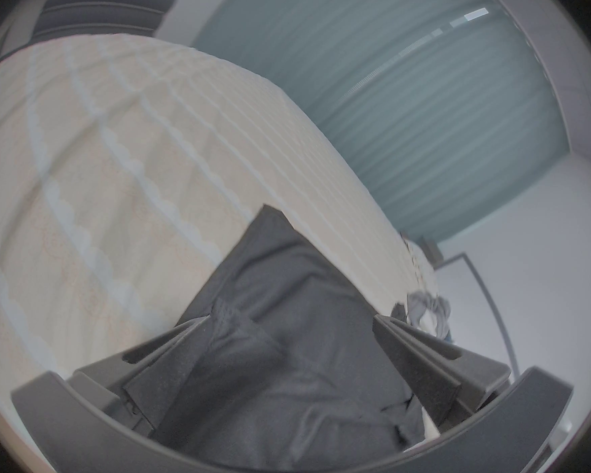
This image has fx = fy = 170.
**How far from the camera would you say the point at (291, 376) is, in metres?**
0.141 metres

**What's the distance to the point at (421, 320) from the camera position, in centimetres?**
48.1 centimetres

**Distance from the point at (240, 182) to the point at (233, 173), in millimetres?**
17 millimetres

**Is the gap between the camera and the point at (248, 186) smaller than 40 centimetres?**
Yep

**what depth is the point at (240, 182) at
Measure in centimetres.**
23.3 centimetres

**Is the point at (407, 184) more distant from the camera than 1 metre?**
Yep

